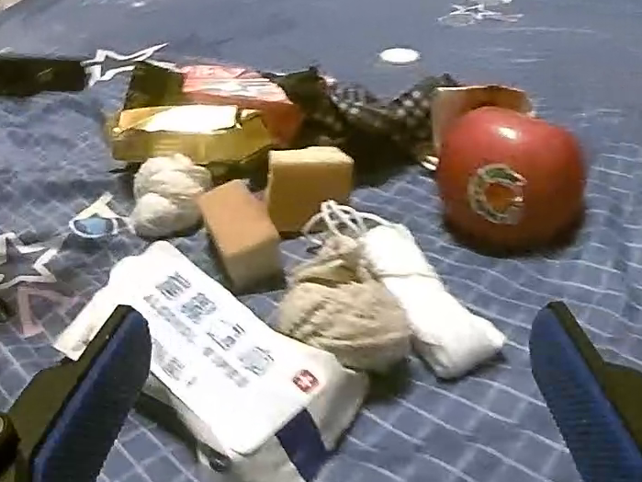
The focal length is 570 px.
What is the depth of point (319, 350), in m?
0.191
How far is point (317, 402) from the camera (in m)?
0.175
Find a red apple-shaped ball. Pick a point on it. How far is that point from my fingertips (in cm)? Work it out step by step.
Where the fingertips would meet: at (343, 314), depth: about 12.9 cm
Red apple-shaped ball: at (512, 172), depth: about 26.1 cm
Ahead = object depth - fingertip depth = 26.1 - 12.9 = 13.2 cm
Right of the fingertips: about 8.1 cm
Down from the fingertips: about -3.0 cm
Straight-line distance = sqrt(ahead^2 + right^2 + down^2) = sqrt(13.2^2 + 8.1^2 + (-3.0)^2) = 15.8 cm
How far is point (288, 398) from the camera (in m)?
0.171
